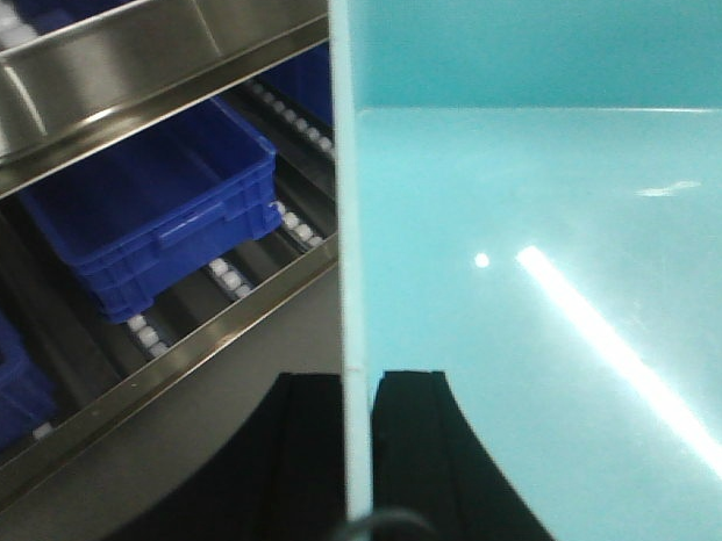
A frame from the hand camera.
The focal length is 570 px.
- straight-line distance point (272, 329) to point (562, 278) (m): 1.025
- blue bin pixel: (550, 282)
